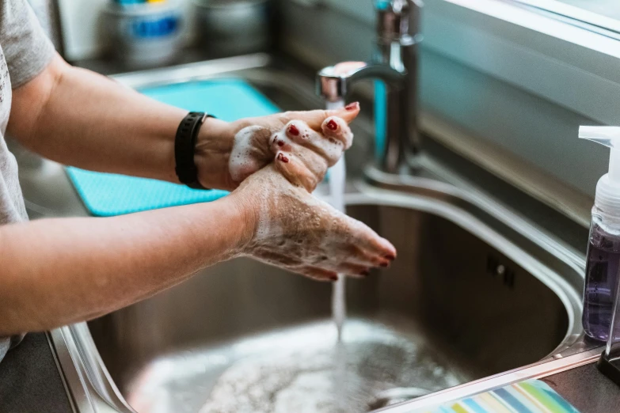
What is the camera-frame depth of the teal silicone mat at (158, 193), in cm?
101.8
